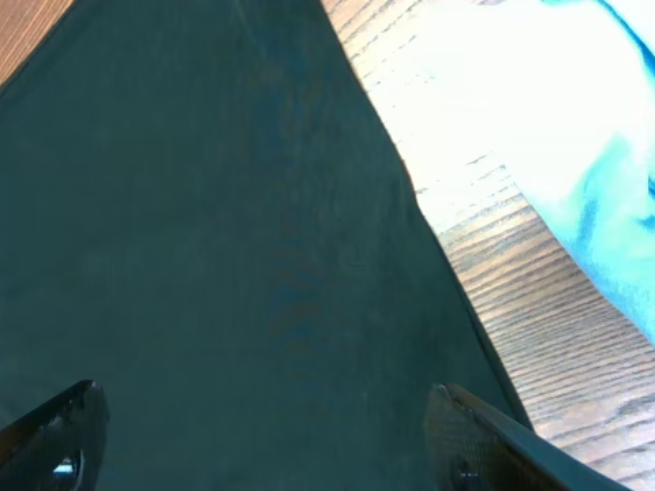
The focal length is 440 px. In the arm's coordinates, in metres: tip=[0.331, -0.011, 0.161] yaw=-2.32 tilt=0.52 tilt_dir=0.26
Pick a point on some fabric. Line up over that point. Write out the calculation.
Fabric: at (157, 239)
Going straight down, the gripper lands at: (400, 264)
Offset right in the picture ≈ -0.173 m
Offset up in the picture ≈ 0.001 m
Picture right, in the arm's axes = (cos(yaw), sin(yaw)) = (cos(-2.32), sin(-2.32)) = (-0.681, -0.732)
Picture up, in the arm's axes = (-sin(yaw), cos(yaw)) = (0.732, -0.681)
Move = offset right · picture right + offset up · picture up = -0.173 · (-0.681, -0.732) + 0.001 · (0.732, -0.681) = (0.119, 0.126) m
Target = tip + move = (0.331, -0.011) + (0.119, 0.126) = (0.450, 0.115) m
Length of the move = √(0.119² + 0.126²) = 0.173 m
Lined up already (within 0.02 m)? 0.173 ≥ 0.02, so no
